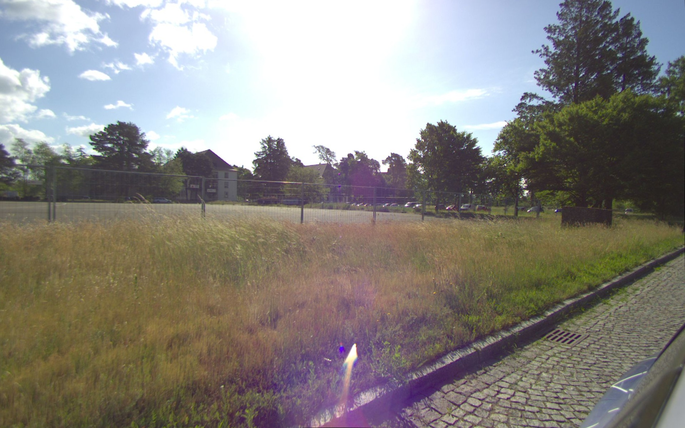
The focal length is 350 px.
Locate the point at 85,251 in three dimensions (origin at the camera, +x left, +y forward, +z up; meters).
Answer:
(3.47, 4.86, -0.56)

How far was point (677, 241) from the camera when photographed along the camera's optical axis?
546 inches

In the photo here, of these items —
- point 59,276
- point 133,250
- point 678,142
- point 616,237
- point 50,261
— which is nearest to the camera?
point 50,261

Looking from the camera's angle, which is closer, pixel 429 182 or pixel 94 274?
pixel 94 274

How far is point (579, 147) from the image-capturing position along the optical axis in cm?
2966

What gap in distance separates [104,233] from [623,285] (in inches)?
384

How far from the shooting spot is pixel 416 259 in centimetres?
693

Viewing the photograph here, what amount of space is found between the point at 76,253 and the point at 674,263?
46.5 feet

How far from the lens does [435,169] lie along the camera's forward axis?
4427 cm

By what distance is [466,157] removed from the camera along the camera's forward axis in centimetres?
4160

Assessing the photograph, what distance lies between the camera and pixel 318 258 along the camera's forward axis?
680 centimetres

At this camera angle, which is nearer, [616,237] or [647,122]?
[616,237]

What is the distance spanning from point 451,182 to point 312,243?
131 ft

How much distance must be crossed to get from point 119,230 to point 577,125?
3415 cm

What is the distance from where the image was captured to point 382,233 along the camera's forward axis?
869 centimetres

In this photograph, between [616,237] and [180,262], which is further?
[616,237]

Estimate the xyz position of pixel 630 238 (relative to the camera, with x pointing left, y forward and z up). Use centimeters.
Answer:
(-913, 1103, -84)

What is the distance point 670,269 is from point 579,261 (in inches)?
133

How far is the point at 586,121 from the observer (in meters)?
29.6

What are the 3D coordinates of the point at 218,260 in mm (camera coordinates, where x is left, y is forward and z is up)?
(1790, 5300, -731)

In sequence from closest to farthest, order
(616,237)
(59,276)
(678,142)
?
1. (59,276)
2. (616,237)
3. (678,142)

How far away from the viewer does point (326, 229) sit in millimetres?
8573

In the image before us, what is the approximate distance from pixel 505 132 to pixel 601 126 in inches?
395
